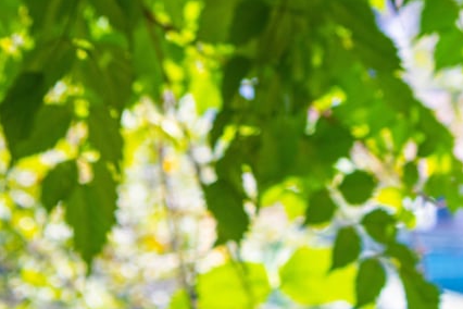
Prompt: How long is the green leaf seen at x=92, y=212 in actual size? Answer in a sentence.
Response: My estimate is 0.08 m.

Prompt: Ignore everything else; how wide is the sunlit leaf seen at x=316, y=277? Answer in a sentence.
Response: My estimate is 0.05 m.

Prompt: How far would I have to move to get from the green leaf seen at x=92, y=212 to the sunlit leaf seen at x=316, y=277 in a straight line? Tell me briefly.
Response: About 0.27 m, straight-line.

